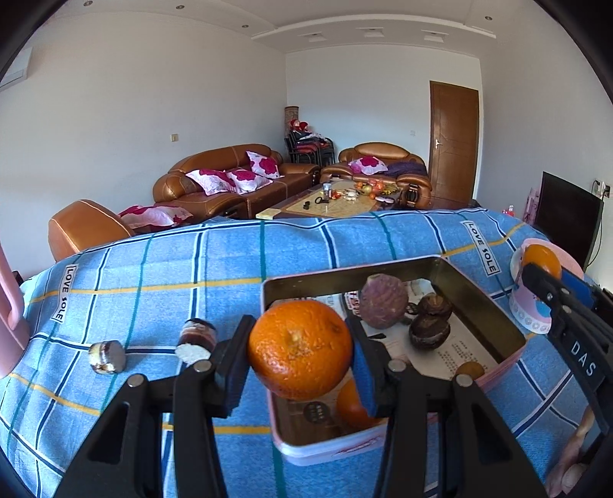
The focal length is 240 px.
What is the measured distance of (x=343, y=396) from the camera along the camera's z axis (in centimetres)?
13.1

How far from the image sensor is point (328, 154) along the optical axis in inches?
145.25

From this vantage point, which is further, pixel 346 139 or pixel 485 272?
pixel 346 139

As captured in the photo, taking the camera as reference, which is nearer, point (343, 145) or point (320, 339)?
point (320, 339)

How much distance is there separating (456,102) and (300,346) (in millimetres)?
4514

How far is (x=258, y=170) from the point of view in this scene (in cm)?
270.4

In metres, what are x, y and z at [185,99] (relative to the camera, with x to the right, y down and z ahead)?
(-1.336, -1.892, 2.007)

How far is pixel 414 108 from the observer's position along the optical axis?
2.97 m

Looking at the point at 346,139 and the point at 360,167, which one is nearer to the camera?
the point at 360,167

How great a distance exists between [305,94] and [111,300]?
4.60 meters

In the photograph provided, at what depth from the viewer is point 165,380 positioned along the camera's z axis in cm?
6.9

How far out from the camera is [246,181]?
7.495 feet

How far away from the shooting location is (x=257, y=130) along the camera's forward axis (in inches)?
127.92

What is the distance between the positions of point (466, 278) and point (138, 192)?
2.58 m

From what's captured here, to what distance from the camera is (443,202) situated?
332.6 cm

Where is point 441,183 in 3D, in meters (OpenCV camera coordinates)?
(2.479, -1.370, 3.396)

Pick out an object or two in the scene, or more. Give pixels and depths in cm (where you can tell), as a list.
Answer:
- purple fruit (383, 301): 18.4 cm
- pink tin box (330, 446): 8.8 cm
- pink kettle (10, 333)

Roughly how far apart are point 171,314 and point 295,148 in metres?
3.84
